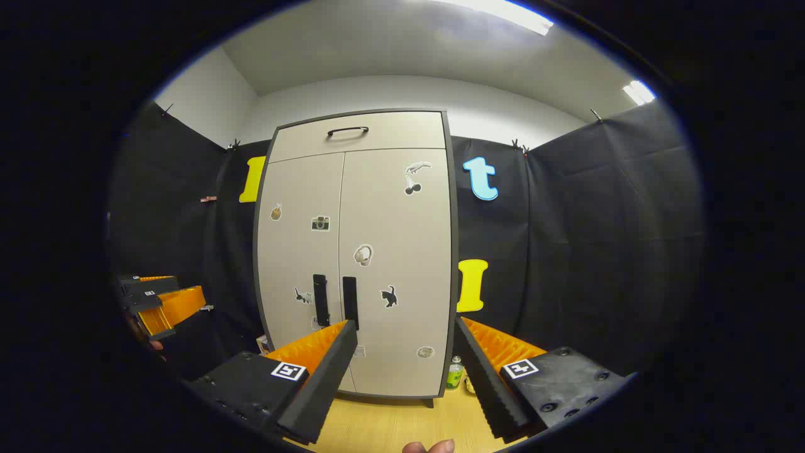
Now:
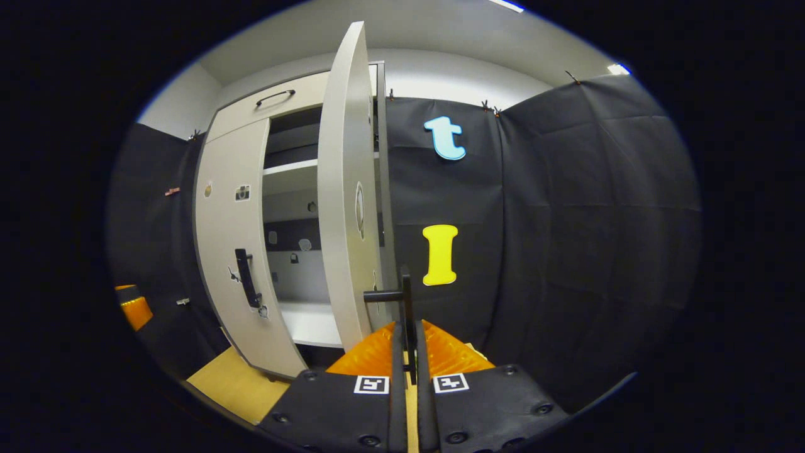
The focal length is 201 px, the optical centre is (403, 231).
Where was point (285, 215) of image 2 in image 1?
hidden
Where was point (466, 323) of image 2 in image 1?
hidden
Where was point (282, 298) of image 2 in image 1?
hidden
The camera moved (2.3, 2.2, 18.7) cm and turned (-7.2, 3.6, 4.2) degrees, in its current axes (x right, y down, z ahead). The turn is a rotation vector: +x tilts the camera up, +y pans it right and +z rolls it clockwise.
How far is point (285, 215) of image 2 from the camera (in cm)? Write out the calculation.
Same point in image 1: hidden, so can't triangulate
Estimated depth ≈ 59.7 cm
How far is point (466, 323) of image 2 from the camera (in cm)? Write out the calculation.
Same point in image 1: hidden, so can't triangulate
Estimated depth ≈ 82.2 cm
